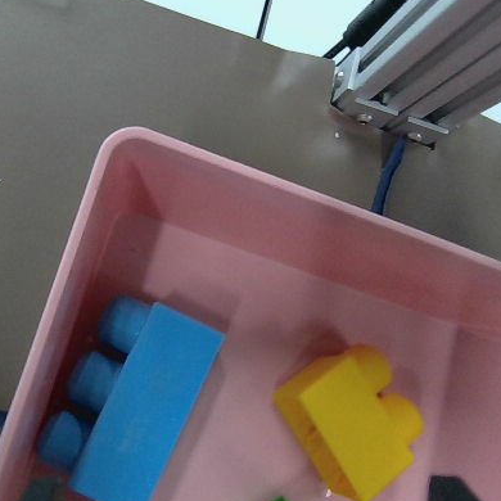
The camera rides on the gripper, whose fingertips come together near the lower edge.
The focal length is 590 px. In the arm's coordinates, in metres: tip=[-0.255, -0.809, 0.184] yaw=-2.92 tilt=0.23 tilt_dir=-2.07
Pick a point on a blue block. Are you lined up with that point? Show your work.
Blue block: pixel (153, 392)
Going straight down, the gripper lands at: (188, 406)
Error right in the image ≈ -0.017 m
Error up in the image ≈ 0.007 m
Image right, in the arm's axes = (cos(yaw), sin(yaw)) = (cos(-2.92), sin(-2.92)) = (-0.976, -0.220)
Image up, in the arm's axes = (-sin(yaw), cos(yaw)) = (0.220, -0.976)
Move = error right * image right + error up * image up = -0.017 * (-0.976, -0.220) + 0.007 * (0.220, -0.976) = (0.018, -0.003) m
Target = tip + move = (-0.255, -0.809) + (0.018, -0.003) = (-0.237, -0.812) m
Distance to move = sqrt(0.018^2 + (-0.003)^2) = 0.018 m
Lined up (within 0.02 m)? 0.018 < 0.02, so yes
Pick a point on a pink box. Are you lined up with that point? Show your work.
Pink box: pixel (499, 352)
Going straight down, the gripper lands at: (188, 406)
Error right in the image ≈ 0.197 m
Error up in the image ≈ 0.020 m
Image right, in the arm's axes = (cos(yaw), sin(yaw)) = (cos(-2.92), sin(-2.92)) = (-0.976, -0.220)
Image up, in the arm's axes = (-sin(yaw), cos(yaw)) = (0.220, -0.976)
Move = error right * image right + error up * image up = 0.197 * (-0.976, -0.220) + 0.020 * (0.220, -0.976) = (-0.188, -0.063) m
Target = tip + move = (-0.255, -0.809) + (-0.188, -0.063) = (-0.443, -0.872) m
Distance to move = sqrt((-0.188)^2 + (-0.063)^2) = 0.198 m
Lined up (within 0.02 m)? 0.198 >= 0.02, so no
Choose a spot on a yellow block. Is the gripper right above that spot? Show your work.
Yellow block: pixel (356, 433)
Going straight down, the gripper lands at: (188, 406)
Error right in the image ≈ 0.087 m
Error up in the image ≈ -0.017 m
Image right, in the arm's axes = (cos(yaw), sin(yaw)) = (cos(-2.92), sin(-2.92)) = (-0.976, -0.220)
Image up, in the arm's axes = (-sin(yaw), cos(yaw)) = (0.220, -0.976)
Move = error right * image right + error up * image up = 0.087 * (-0.976, -0.220) + (-0.017) * (0.220, -0.976) = (-0.089, -0.003) m
Target = tip + move = (-0.255, -0.809) + (-0.089, -0.003) = (-0.344, -0.812) m
Distance to move = sqrt((-0.089)^2 + (-0.003)^2) = 0.089 m
Lined up (within 0.02 m)? 0.089 >= 0.02, so no
